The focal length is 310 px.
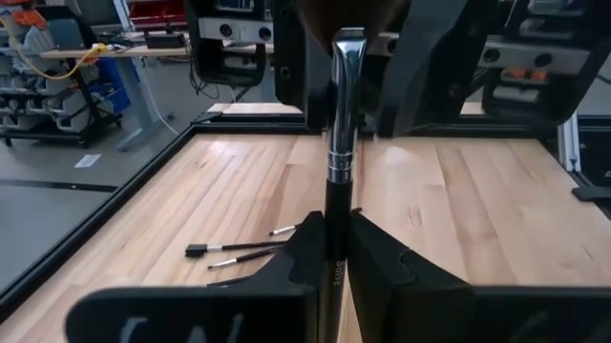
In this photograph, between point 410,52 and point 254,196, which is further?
point 254,196

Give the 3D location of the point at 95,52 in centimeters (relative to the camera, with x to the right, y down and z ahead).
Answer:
(-145.9, -83.8, 210.6)

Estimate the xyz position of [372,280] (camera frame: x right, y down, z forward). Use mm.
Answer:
(15, 25, 72)

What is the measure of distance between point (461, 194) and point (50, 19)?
2.98 meters

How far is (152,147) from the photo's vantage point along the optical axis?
2.73 metres

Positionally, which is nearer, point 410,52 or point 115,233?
point 410,52

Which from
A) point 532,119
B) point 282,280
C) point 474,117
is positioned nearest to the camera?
point 282,280

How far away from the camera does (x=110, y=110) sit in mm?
3034

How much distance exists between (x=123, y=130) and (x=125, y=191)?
3010mm

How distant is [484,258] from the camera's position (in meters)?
0.38

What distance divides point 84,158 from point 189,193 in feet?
8.94

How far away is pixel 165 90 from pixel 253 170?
370.9cm

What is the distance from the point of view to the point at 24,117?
2.77 meters

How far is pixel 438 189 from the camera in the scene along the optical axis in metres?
0.50

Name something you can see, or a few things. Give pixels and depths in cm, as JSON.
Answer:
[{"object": "brush", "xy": [341, 143], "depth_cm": 8.4}]

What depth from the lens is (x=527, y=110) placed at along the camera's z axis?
0.14 meters

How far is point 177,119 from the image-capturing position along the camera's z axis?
304.6 cm

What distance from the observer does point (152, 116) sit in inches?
124.22
